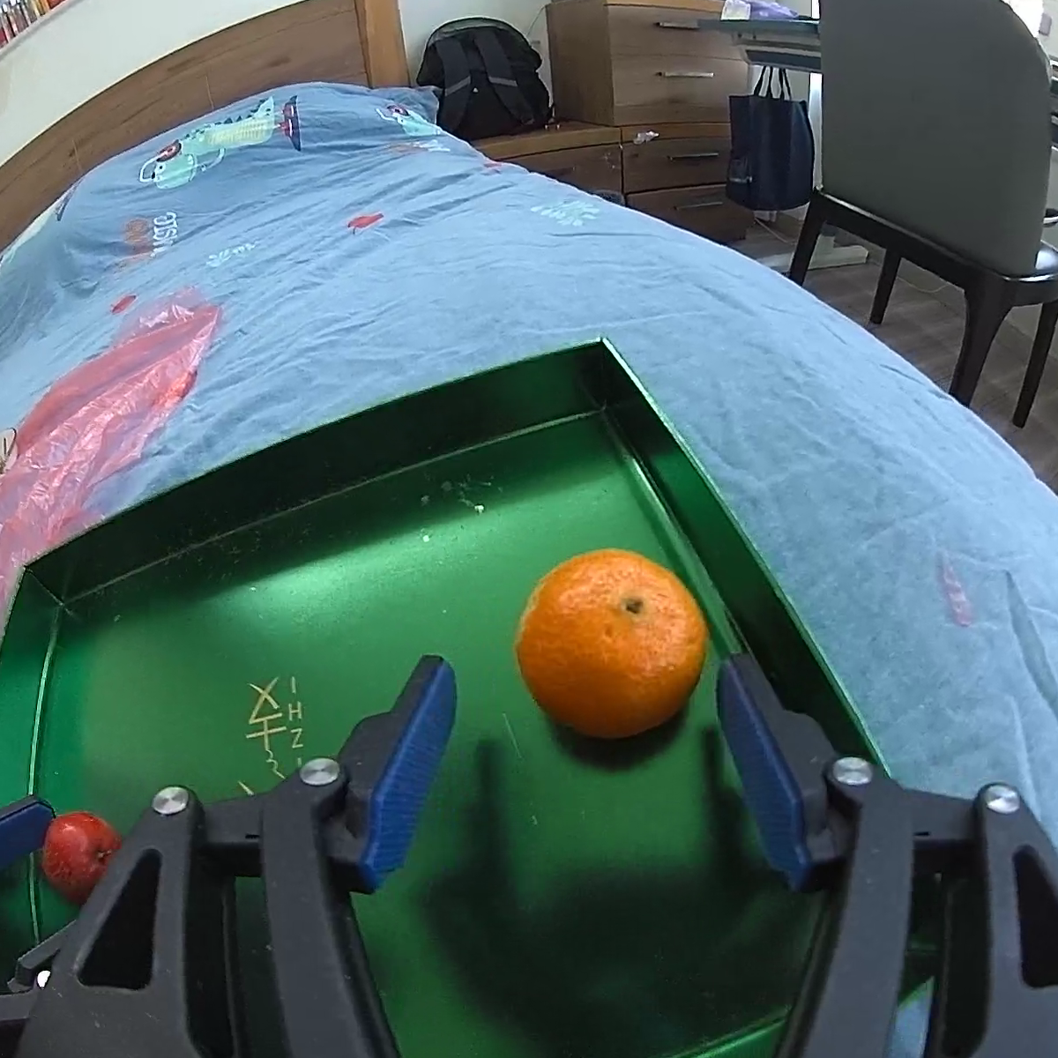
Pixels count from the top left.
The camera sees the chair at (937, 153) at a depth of 520 mm.
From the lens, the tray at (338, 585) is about 172 mm away.
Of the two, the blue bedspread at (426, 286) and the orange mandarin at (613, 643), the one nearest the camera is the orange mandarin.
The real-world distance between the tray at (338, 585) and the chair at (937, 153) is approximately 884 mm.
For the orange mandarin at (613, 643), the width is 44 mm.
